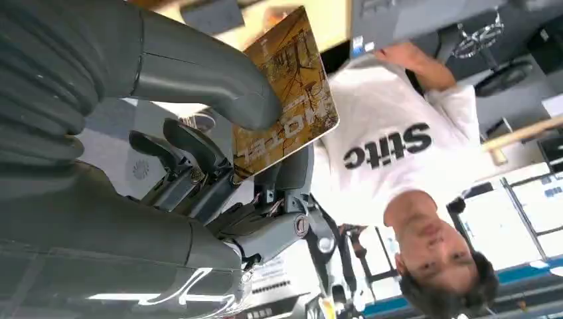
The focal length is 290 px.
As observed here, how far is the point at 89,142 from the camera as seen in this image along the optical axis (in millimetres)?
1879

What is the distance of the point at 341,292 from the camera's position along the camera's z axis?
1591mm

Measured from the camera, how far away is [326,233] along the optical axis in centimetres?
167.5

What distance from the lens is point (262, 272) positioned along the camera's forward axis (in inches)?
254.37
